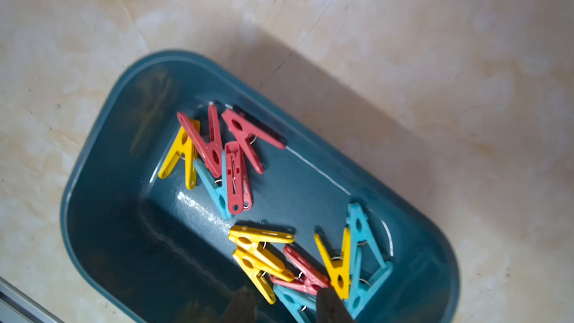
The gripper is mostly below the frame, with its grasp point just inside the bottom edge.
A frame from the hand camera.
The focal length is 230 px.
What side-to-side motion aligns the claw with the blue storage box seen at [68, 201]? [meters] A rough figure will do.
0.15m to the left
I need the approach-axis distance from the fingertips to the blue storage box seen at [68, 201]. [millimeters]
71mm
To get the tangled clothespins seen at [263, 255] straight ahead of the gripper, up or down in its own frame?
down
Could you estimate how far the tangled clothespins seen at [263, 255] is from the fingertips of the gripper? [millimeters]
111mm
